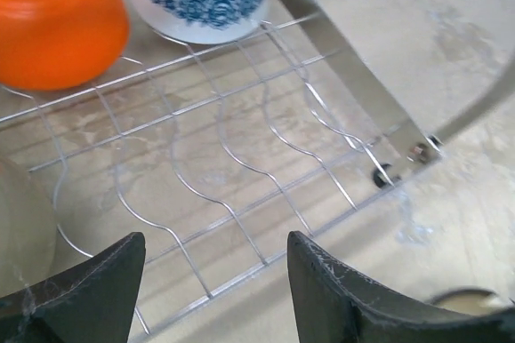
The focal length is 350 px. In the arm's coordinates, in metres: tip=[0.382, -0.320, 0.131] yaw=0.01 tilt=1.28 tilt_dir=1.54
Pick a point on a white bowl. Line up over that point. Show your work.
White bowl: at (197, 4)
Spot straight below the gripper: (196, 282)
Gap right in the image: about -0.015 m
Gap up in the image: about 0.174 m
Image right, in the arm's axes = (cos(yaw), sin(yaw)) = (cos(0.01), sin(0.01)) = (1.000, 0.010)
Image up, in the arm's axes = (-sin(yaw), cos(yaw)) = (-0.010, 1.000)
Move = gap right * image right + gap up * image up = -0.015 * (1.000, 0.010) + 0.174 * (-0.010, 1.000) = (-0.017, 0.174) m
New position = tip + move = (0.382, -0.320) + (-0.017, 0.174) = (0.365, -0.146) m
Distance to move = sqrt((-0.017)^2 + 0.174^2) = 0.175 m
Lined up before moving (within 0.02 m)? 0.175 >= 0.02, so no
